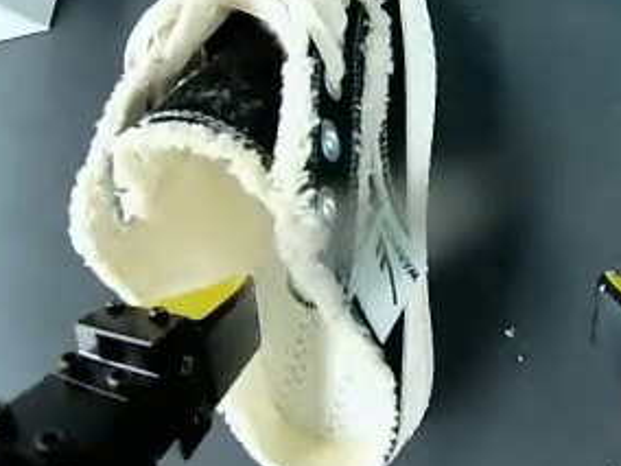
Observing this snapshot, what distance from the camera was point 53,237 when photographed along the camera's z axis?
10.69 inches

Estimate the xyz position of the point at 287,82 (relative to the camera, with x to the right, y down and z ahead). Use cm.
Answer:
(-0.6, -3.7, 11.0)

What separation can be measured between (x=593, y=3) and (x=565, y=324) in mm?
144

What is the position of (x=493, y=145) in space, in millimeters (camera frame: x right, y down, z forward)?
(75, -35, 176)

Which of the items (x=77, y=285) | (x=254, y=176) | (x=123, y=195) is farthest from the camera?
(x=77, y=285)

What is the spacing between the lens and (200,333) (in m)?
0.097

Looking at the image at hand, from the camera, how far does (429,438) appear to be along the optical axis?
0.196 meters

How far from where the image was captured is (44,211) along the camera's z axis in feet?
0.898

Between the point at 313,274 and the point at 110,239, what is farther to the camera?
the point at 110,239

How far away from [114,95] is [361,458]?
14.7 centimetres

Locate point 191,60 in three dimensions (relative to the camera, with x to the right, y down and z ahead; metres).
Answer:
(-0.039, -0.051, 0.134)

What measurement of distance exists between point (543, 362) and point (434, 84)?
5.02 inches

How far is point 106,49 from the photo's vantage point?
0.817 feet

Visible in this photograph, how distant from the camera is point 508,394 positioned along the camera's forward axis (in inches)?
7.17

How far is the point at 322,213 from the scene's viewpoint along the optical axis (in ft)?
0.352

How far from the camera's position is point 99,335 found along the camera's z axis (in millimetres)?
83

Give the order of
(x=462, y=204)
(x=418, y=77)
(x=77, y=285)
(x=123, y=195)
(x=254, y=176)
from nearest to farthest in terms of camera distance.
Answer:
(x=254, y=176), (x=123, y=195), (x=418, y=77), (x=462, y=204), (x=77, y=285)

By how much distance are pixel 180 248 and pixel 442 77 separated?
12.6 cm

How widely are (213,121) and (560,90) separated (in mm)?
143

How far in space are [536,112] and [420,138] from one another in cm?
5.4

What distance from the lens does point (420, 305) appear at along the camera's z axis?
164 millimetres

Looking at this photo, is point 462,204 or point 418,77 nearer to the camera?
point 418,77

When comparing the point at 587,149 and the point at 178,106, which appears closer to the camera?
the point at 178,106
